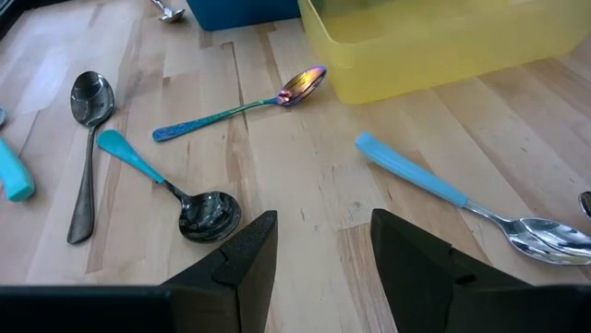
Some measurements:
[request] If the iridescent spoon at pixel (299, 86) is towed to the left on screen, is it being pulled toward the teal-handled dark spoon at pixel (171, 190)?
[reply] yes
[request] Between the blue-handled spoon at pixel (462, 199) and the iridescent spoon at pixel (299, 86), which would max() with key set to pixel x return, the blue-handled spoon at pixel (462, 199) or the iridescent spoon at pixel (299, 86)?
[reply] the blue-handled spoon
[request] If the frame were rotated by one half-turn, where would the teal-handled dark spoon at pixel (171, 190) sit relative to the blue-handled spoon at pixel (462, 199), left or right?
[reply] right
